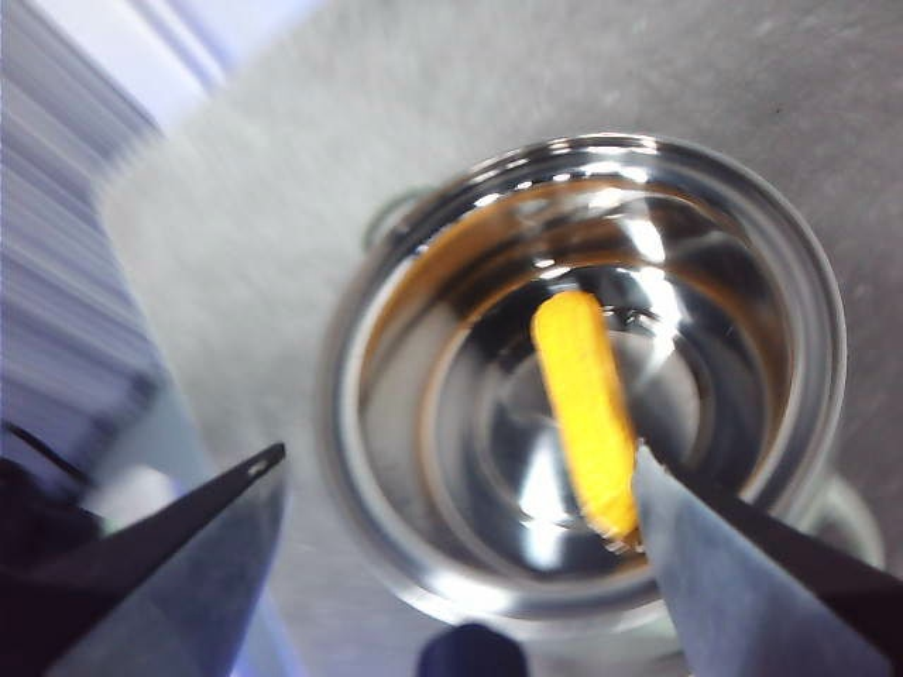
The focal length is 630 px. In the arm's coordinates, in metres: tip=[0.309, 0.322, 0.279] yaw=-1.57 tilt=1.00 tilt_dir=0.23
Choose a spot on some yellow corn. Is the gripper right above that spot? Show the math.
Yellow corn: at (586, 411)
Spot straight below the gripper: (620, 645)
Gap right in the image ≈ 0.006 m, after correcting for the viewing angle (in raw pixels, the point is left of the landing spot)
Gap up in the image ≈ 0.097 m
Image right, in the arm's axes = (cos(yaw), sin(yaw)) = (cos(-1.57), sin(-1.57)) = (0.001, -1.000)
Image up, in the arm's axes = (-sin(yaw), cos(yaw)) = (1.000, 0.001)
Move = gap right · image right + gap up · image up = 0.006 · (0.001, -1.000) + 0.097 · (1.000, 0.001) = (0.097, -0.006) m
Goal = tip + move = (0.309, 0.322) + (0.097, -0.006) = (0.406, 0.316) m
Length of the move = √(0.097² + (-0.006)²) = 0.097 m
Lined up (within 0.02 m)? 0.097 ≥ 0.02, so no
